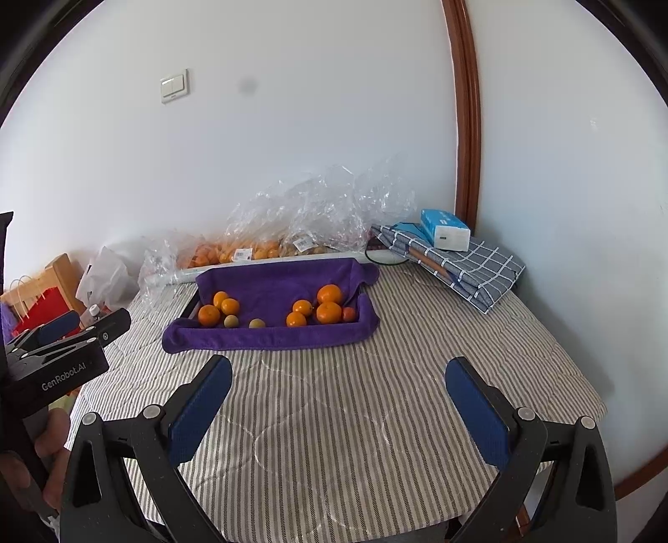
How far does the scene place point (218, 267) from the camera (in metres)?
0.54

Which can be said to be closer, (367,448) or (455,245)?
(367,448)

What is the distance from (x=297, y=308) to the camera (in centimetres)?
42.3

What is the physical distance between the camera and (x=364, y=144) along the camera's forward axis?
1.989 feet

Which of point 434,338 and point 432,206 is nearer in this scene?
point 434,338

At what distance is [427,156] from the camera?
0.64 meters

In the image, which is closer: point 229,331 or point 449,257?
point 229,331

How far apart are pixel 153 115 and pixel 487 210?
994mm

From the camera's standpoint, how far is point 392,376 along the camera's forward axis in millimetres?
328

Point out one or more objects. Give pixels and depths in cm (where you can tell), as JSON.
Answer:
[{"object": "tissue pack", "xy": [445, 230], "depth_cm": 52.7}, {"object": "small red fruit", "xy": [349, 313], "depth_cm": 40.1}, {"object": "purple towel", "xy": [267, 338], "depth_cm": 37.2}, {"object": "folded checked cloth", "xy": [468, 263]}]

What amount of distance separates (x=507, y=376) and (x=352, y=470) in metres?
0.25

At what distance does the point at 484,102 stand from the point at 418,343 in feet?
2.18

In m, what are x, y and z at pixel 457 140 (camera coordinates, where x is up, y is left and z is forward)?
(0.425, -0.352, 0.617)

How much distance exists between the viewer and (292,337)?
0.37m

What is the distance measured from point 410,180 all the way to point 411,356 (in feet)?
1.71

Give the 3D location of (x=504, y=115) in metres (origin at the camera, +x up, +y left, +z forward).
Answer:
(0.423, -0.415, 0.438)

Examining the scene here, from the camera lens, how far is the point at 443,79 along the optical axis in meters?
0.51

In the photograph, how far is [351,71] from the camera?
49.4cm
